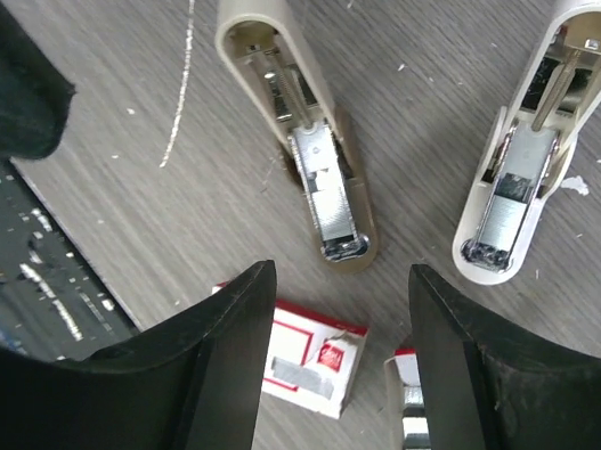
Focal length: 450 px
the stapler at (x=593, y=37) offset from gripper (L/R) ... 0.063 metres right
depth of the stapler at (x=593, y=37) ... 0.110 metres
